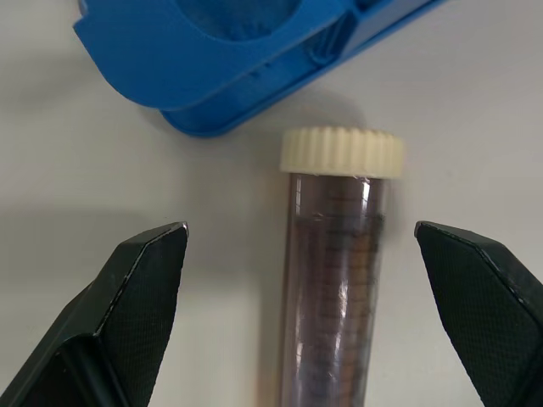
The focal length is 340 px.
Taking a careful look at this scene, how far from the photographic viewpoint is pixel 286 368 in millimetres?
109

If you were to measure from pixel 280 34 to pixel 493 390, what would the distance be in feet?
0.287

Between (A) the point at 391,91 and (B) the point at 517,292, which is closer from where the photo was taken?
(B) the point at 517,292

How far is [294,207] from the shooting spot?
0.114 meters

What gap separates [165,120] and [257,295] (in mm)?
71

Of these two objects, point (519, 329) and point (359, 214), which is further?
point (359, 214)

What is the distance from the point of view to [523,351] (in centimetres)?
6.1

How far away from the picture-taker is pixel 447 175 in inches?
4.66

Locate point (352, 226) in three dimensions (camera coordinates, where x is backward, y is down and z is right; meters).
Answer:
(-0.100, 0.007, 0.024)

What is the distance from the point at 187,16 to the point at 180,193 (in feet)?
0.197

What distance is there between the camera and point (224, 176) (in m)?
0.119

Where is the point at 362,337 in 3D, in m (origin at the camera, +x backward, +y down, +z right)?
(-0.101, 0.040, 0.028)

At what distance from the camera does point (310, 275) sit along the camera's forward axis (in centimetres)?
9.9

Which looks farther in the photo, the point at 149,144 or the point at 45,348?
the point at 149,144

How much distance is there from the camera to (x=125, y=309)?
0.064 m

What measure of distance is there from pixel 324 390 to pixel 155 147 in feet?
0.318

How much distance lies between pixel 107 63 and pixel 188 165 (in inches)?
1.88

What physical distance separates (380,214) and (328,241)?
0.77 inches

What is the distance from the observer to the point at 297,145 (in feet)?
0.327

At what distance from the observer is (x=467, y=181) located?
119mm

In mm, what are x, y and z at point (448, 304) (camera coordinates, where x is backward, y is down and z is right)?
(-84, 26, 45)
